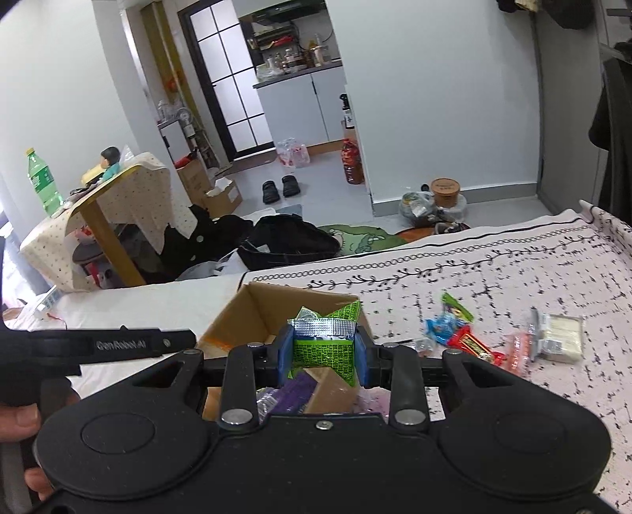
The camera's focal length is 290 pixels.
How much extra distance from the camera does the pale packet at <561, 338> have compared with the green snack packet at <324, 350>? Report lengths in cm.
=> 11.7
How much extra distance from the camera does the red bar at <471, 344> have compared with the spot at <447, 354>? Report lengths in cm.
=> 21.1
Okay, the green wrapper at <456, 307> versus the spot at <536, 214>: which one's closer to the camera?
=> green wrapper at <456, 307>
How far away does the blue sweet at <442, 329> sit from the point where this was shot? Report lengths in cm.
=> 32.7
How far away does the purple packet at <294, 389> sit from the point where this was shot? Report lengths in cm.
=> 29.1
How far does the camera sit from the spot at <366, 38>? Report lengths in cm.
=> 97.5
